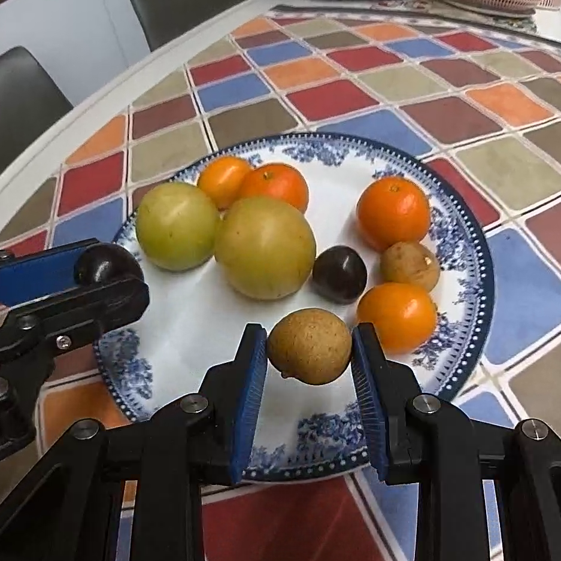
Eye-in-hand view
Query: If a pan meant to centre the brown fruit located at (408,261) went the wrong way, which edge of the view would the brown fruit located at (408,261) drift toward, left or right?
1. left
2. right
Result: 2
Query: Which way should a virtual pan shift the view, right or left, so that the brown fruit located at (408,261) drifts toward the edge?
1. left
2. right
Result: 1
